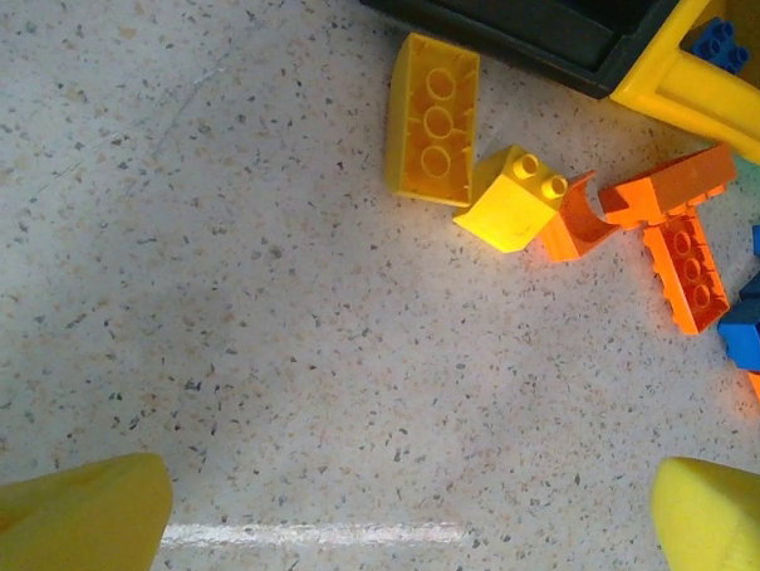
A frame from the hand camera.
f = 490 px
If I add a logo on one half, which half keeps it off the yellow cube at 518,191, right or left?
left
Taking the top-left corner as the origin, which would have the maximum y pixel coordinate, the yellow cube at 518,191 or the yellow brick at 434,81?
the yellow cube
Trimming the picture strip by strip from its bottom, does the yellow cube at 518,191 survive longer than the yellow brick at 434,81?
no
